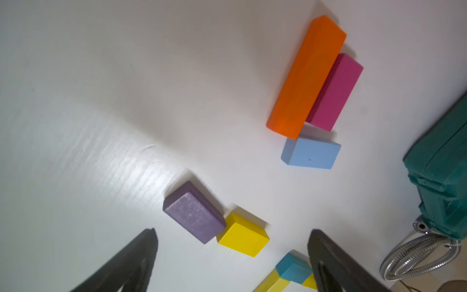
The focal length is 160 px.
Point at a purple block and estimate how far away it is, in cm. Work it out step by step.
Pixel: (187, 206)
Opposite edges: (173, 191), (214, 236)
Span in the image = √((214 - 173)² + (236 - 191)²) = 61 px
True span ≈ 6.0 cm
Depth = focal length × true span / span in the image = 160 × 6.0 / 61 = 15.7 cm
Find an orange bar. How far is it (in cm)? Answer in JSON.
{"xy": [325, 38], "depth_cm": 12.7}
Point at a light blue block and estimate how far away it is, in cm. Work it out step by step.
Pixel: (307, 151)
Opposite edges: (308, 167), (313, 137)
Span in the image = √((313 - 308)² + (167 - 137)²) = 30 px
True span ≈ 2.9 cm
Depth = focal length × true span / span in the image = 160 × 2.9 / 30 = 15.5 cm
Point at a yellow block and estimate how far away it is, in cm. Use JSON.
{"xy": [244, 236], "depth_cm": 17.6}
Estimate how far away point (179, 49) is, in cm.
11.2
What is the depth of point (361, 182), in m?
0.233
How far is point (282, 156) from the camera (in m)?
0.171
